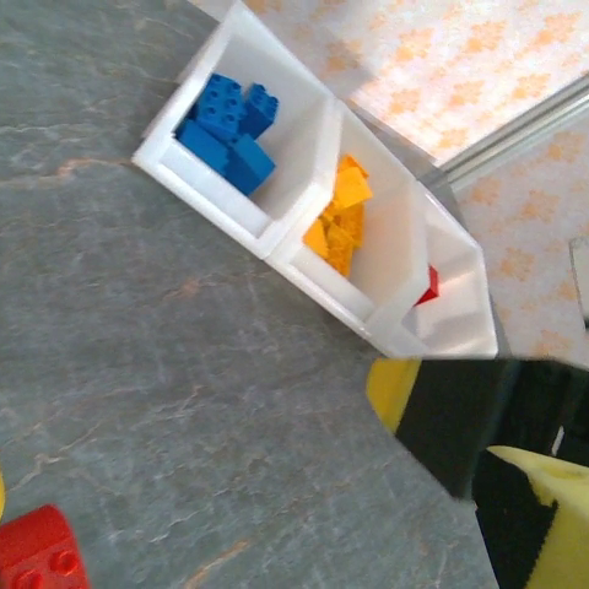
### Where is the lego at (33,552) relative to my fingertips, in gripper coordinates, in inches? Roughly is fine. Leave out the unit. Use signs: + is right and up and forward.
(-3, -4, 3)

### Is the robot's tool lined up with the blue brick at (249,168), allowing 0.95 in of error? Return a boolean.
true

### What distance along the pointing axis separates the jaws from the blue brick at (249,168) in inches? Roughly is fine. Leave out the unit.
13

